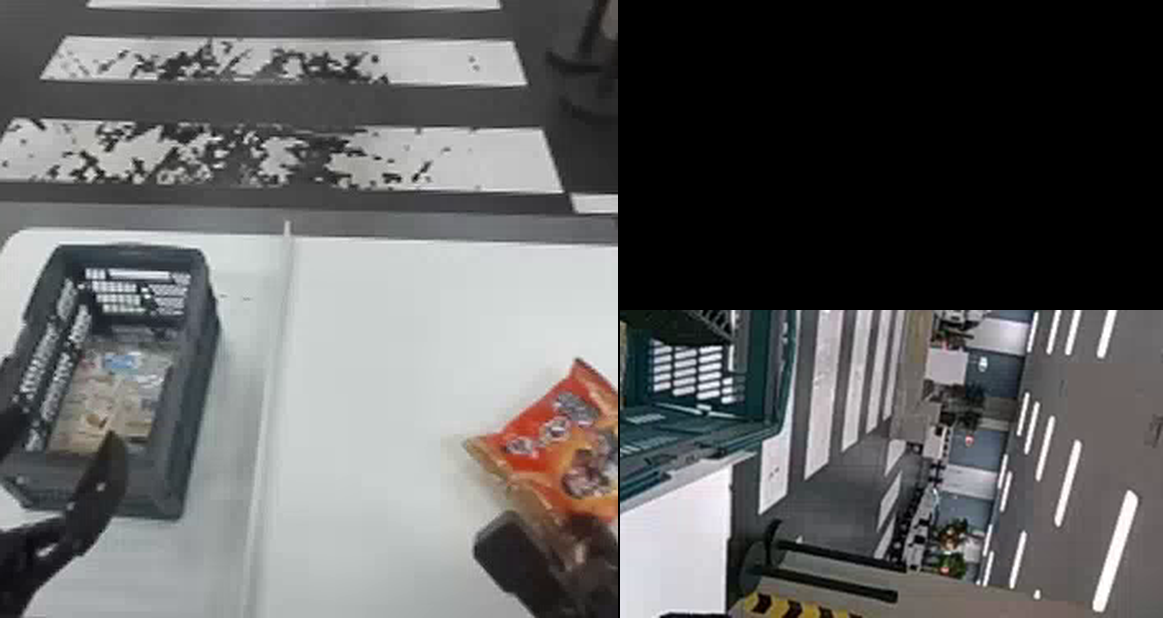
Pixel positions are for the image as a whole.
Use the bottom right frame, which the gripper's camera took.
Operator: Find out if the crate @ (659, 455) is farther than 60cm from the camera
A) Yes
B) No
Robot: B)
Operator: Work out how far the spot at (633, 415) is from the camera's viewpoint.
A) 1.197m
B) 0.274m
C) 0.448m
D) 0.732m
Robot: C)
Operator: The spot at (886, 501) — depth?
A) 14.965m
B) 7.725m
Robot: B)
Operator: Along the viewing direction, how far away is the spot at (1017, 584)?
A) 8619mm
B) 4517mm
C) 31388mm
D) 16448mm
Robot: A)
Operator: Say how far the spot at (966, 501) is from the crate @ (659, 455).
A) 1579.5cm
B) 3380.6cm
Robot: A)
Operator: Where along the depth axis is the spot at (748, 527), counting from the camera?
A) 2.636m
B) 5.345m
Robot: A)
